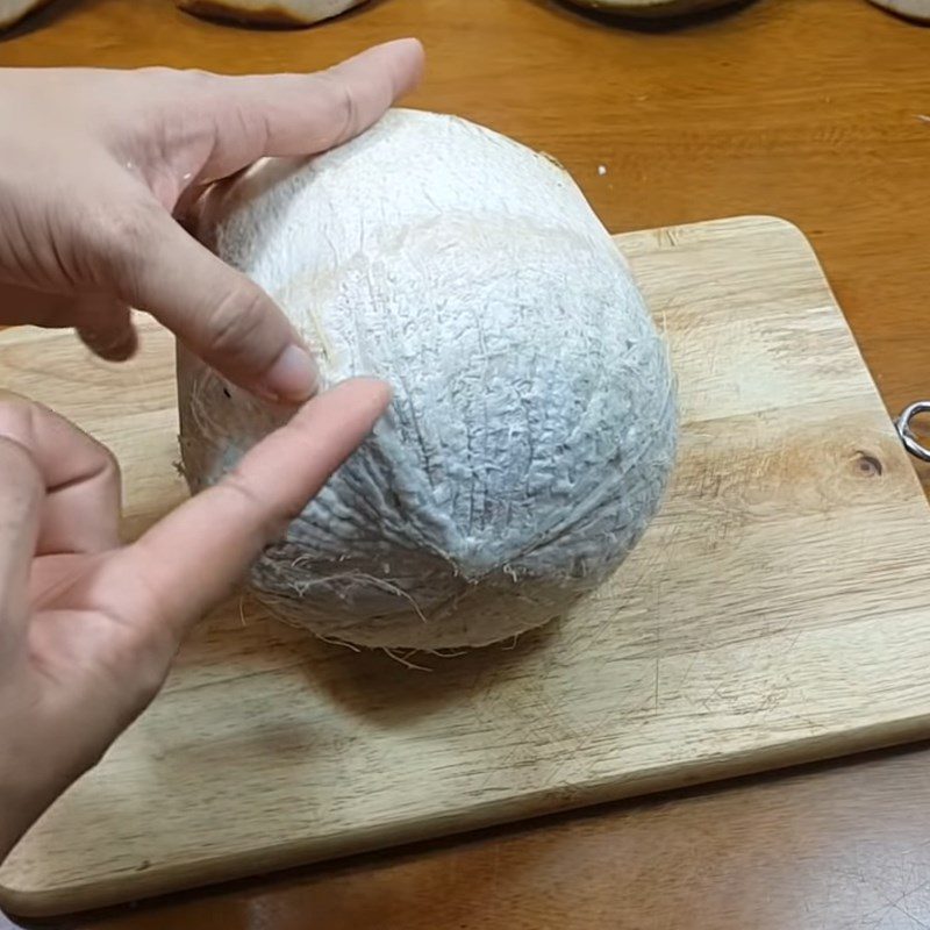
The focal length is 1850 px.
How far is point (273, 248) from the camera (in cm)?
47.7
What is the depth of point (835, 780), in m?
0.547
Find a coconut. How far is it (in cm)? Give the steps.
Position in the image: (462, 371)
Endpoints: (387, 115), (503, 636)
Span in pixels = sqrt((503 - 387)^2 + (636 - 115)^2) = 534 px
Real span: about 13.5 cm
Depth = focal length * real span / span in pixels = 1850 * 13.5 / 534 = 46.8 cm
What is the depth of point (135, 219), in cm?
42.7
